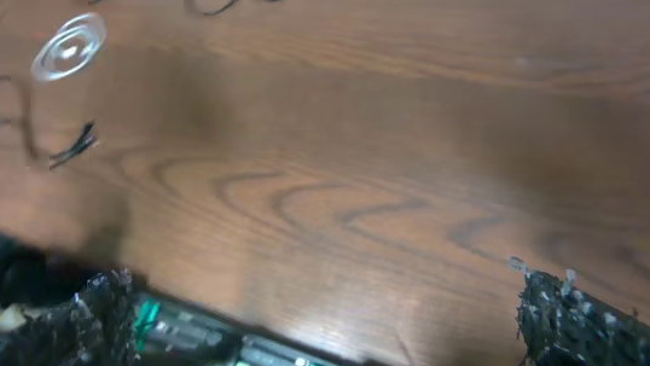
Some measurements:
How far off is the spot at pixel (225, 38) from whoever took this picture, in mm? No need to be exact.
The camera is 666 millimetres from the spot at pixel (225, 38).

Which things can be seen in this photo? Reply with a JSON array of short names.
["wooden surface", "pale coil", "dark wire", "dark box-like object with green and metallic parts", "rough dark gripper fingertips"]

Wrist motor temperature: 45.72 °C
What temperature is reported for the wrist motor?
The wrist motor temperature is 45.72 °C.

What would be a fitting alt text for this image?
A blurry view from a gripper over a brown wooden surface, with a pale coil and dark wire at the left and a dark object with green and metallic parts along the bottom.

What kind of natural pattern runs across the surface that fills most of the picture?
It has a wood grain pattern with curved, wavy dark lines.

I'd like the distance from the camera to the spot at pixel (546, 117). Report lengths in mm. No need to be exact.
That's 494 millimetres.

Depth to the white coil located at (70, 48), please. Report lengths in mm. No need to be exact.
Approximately 753 millimetres.

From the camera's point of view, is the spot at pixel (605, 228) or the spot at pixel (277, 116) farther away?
The spot at pixel (277, 116) is more distant.

